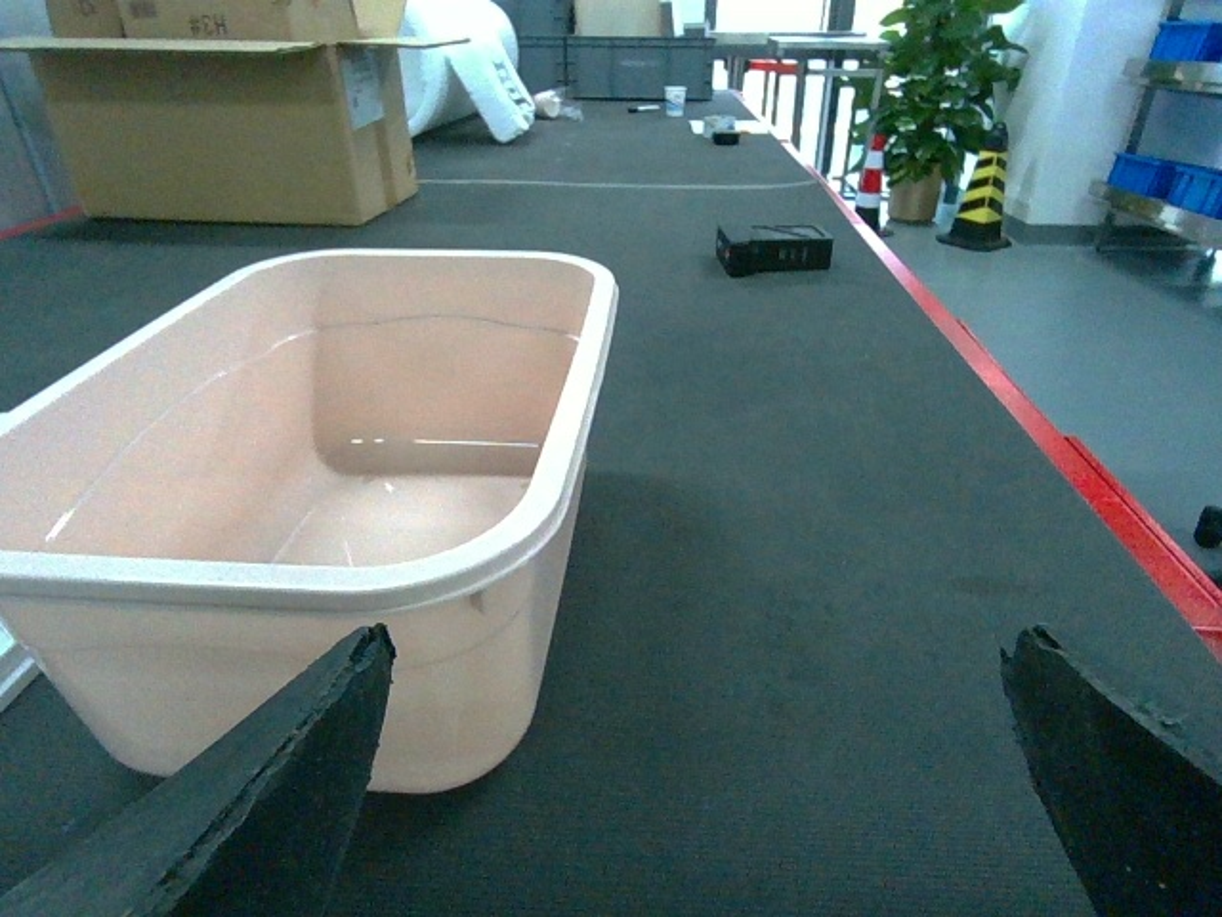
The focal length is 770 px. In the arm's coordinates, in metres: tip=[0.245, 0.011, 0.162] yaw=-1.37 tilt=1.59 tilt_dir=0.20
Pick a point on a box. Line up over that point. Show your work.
Box: at (308, 553)
Going straight down, the gripper lands: below the image
Offset right in the image ≈ -0.206 m
Offset up in the image ≈ 0.305 m
Image right, in the arm's axes = (cos(yaw), sin(yaw)) = (cos(-1.37), sin(-1.37)) = (0.199, -0.980)
Image up, in the arm's axes = (-sin(yaw), cos(yaw)) = (0.980, 0.199)
Move = offset right × image right + offset up × image up = -0.206 × (0.199, -0.980) + 0.305 × (0.980, 0.199) = (0.258, 0.263) m
New position = tip + move = (0.245, 0.011) + (0.258, 0.263) = (0.503, 0.274) m
Distance to move = √(0.258² + 0.263²) = 0.368 m
Lined up to begin with (within 0.02 m)? 0.368 ≥ 0.02, so no
